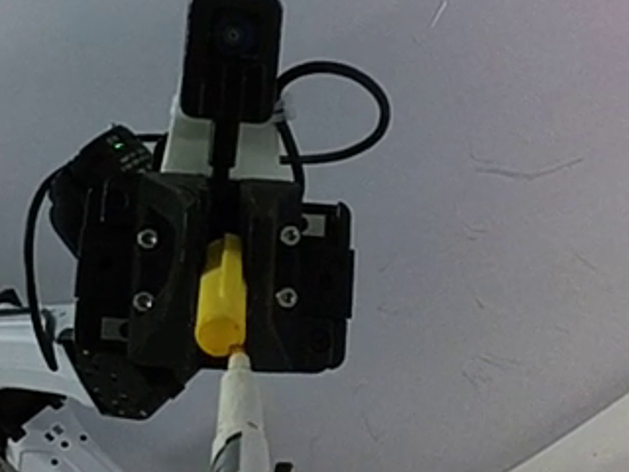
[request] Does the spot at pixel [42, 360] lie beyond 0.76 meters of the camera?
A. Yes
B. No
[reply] B. No
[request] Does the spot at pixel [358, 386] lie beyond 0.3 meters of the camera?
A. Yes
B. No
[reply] A. Yes
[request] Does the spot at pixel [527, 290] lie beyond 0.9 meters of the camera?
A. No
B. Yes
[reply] A. No
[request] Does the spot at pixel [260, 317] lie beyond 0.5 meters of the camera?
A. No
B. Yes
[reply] A. No
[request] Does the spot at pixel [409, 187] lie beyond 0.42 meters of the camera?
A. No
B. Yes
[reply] B. Yes
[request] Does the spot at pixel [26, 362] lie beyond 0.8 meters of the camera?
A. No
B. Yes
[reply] A. No
